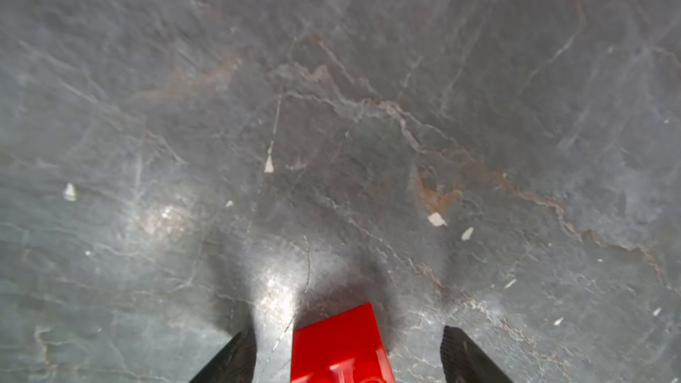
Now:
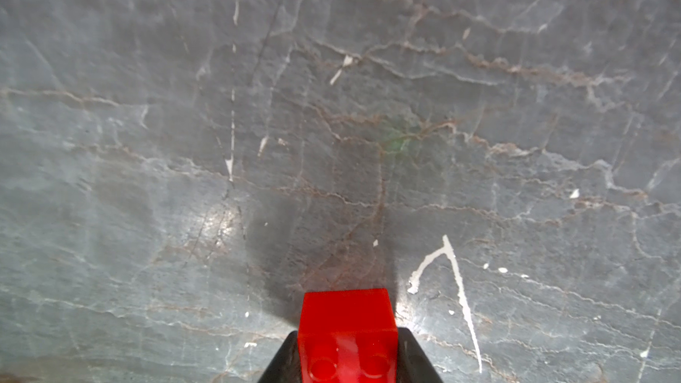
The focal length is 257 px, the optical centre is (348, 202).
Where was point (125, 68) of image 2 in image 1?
[182, 363]
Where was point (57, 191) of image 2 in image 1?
out of view
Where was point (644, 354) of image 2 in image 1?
out of view
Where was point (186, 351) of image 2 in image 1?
out of view
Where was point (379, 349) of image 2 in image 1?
moved
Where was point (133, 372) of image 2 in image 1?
out of view
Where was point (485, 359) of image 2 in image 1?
out of view
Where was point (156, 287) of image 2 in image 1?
out of view
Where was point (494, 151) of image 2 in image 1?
out of view
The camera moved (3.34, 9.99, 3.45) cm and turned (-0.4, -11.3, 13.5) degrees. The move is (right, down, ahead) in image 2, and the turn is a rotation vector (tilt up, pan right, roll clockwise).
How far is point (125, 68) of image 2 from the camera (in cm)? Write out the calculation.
Same point in image 1: (182, 363)
Lens distortion: small, but non-square pixels can throw off triangulation
Estimated depth ≈ 7.0 cm
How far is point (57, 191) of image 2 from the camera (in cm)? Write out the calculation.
Same point in image 1: out of view, so can't triangulate
Estimated depth ≈ 7.9 cm
